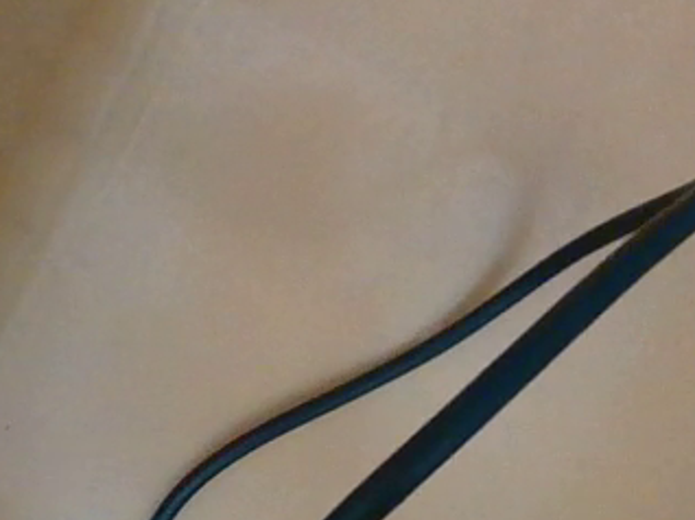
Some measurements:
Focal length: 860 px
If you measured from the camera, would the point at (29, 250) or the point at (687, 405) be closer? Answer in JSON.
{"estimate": "point at (29, 250)"}

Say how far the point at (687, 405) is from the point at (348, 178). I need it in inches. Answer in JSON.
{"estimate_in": 2.7}

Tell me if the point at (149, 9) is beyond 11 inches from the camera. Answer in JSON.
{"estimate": false}

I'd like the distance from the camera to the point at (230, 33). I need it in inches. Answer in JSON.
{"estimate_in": 5.1}

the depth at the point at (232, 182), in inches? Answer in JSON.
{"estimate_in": 5.2}

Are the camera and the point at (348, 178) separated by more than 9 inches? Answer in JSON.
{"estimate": false}

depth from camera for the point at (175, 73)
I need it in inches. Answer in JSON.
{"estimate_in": 5.1}

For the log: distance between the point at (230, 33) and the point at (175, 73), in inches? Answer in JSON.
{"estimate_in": 0.4}

